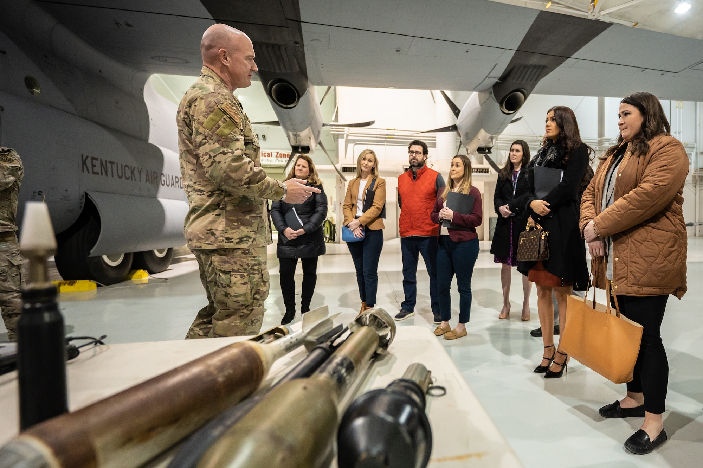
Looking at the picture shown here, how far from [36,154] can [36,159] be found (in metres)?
0.04

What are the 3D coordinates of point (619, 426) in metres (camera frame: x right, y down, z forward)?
(1.18, 0.85, 1.50)

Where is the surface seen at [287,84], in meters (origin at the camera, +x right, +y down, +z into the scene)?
(-0.73, -1.71, 3.91)

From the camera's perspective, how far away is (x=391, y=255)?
25.9ft

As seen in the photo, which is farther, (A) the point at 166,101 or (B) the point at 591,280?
(A) the point at 166,101

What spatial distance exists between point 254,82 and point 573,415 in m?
15.4

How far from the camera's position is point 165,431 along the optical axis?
400mm

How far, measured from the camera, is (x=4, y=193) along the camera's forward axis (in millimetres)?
2252

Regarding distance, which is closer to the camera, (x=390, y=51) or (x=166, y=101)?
(x=390, y=51)

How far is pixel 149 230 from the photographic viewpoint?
421 cm

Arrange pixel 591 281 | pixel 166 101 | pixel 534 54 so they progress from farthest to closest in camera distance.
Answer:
pixel 166 101 → pixel 534 54 → pixel 591 281

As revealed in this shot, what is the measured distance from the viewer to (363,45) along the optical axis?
3572 mm

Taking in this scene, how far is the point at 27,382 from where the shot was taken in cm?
38

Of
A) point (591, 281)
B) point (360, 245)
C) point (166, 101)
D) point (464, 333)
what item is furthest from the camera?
point (166, 101)

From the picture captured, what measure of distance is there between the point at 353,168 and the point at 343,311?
8.39m

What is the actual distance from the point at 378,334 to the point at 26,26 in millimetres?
4053

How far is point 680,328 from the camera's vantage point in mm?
2701

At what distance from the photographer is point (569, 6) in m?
3.09

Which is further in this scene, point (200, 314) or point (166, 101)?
point (166, 101)

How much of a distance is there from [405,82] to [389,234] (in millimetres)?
9024

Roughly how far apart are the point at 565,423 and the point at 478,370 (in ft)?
1.85

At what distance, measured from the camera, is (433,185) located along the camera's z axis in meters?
3.09

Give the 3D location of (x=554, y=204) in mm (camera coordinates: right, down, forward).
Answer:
(1168, -172, 1967)
